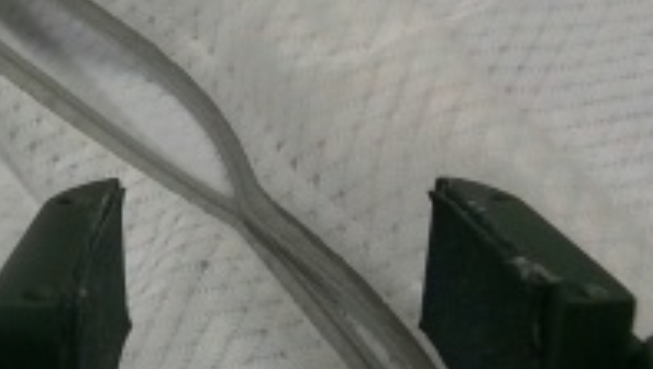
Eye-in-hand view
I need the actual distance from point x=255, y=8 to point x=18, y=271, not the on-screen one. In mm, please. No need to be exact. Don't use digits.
One hundred twenty-seven millimetres.
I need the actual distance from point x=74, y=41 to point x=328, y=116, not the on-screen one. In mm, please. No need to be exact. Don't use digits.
Seventy-nine millimetres.
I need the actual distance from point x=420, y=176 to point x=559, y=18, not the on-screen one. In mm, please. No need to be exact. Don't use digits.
Sixty-three millimetres.
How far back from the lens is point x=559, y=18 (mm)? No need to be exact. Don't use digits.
One hundred ninety-eight millimetres.
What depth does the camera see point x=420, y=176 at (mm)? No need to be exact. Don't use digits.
One hundred seventy millimetres.
